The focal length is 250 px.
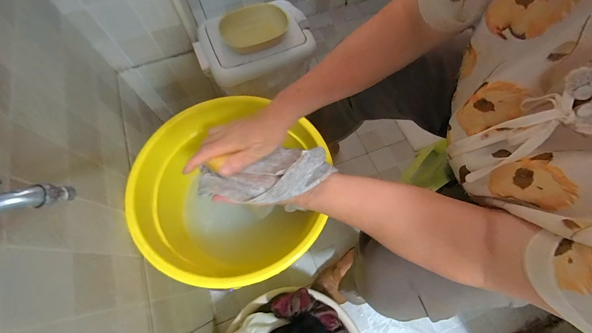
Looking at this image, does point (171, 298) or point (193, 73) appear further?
point (193, 73)

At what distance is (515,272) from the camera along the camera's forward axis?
0.701ft

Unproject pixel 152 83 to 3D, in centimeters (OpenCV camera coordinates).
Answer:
(-38.6, -22.3, 67.0)

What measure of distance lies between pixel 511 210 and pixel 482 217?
25 millimetres

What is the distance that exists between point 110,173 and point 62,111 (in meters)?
0.115

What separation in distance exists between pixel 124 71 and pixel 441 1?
676mm

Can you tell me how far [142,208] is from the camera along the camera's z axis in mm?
448

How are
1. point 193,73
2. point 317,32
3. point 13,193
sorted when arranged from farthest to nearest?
point 317,32 > point 193,73 > point 13,193

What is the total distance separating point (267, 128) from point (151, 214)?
0.974 ft

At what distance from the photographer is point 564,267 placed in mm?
179

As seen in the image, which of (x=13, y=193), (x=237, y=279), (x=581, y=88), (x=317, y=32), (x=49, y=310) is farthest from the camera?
(x=317, y=32)

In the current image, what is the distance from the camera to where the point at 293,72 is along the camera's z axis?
59.2 centimetres

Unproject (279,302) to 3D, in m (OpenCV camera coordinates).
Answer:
(-0.034, 0.289, 0.530)

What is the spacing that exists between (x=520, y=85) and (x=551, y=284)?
0.543ft

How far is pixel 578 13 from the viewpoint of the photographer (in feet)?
0.589

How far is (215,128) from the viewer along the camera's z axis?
379mm

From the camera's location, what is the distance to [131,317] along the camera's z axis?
1.206 ft

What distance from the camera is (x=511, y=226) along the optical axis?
0.230 m

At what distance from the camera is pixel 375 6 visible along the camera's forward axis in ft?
3.745

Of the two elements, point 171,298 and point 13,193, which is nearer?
point 13,193

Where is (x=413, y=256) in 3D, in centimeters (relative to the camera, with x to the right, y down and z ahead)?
(12.7, 9.8, 26.9)

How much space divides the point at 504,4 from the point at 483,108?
9.4cm

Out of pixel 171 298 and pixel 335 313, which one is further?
pixel 335 313
